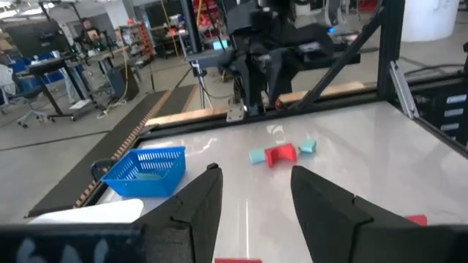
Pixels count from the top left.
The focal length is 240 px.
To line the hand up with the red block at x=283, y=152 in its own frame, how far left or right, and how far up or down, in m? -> Right 0.089 m, down 0.154 m.
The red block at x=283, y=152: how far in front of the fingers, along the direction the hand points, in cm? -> 36.5 cm.
